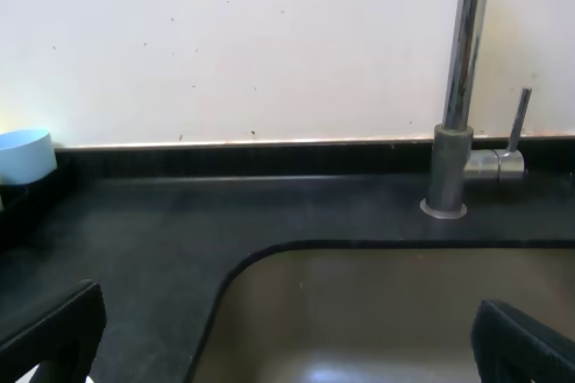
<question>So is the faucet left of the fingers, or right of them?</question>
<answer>Right.</answer>
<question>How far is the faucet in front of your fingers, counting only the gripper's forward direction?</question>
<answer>Approximately 0.285 m.</answer>
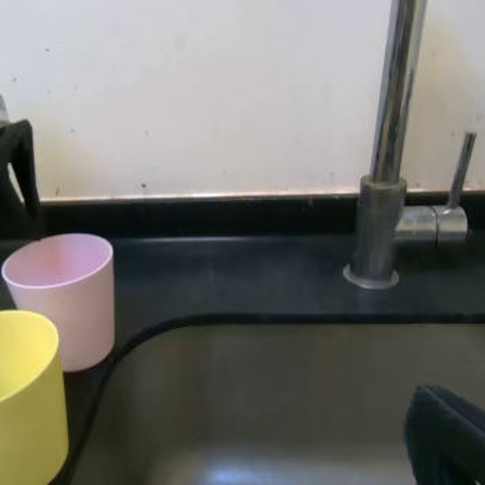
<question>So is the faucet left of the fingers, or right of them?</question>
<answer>Right.</answer>
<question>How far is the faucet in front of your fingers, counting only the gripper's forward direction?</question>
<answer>Approximately 0.285 m.</answer>
